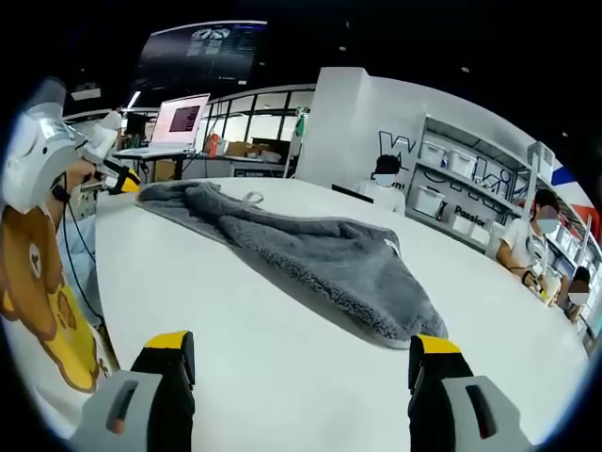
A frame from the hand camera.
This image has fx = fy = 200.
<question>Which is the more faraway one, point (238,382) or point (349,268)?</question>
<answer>Point (349,268).</answer>
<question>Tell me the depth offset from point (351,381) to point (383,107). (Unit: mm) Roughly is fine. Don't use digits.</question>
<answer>Two thousand one millimetres.</answer>
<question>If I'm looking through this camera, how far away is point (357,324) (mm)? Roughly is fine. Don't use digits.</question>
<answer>Two hundred four millimetres.</answer>
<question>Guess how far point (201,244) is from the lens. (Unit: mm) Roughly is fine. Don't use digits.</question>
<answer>Two hundred ninety millimetres.</answer>
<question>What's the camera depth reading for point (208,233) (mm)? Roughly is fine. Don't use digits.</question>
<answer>Three hundred nineteen millimetres.</answer>
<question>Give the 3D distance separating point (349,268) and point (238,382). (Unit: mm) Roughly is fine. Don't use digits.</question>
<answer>Two hundred seventeen millimetres.</answer>
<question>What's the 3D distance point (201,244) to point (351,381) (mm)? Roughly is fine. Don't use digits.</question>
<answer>Two hundred eighty-one millimetres.</answer>
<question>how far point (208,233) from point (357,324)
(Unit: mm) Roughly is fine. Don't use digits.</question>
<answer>Two hundred seventy-six millimetres.</answer>
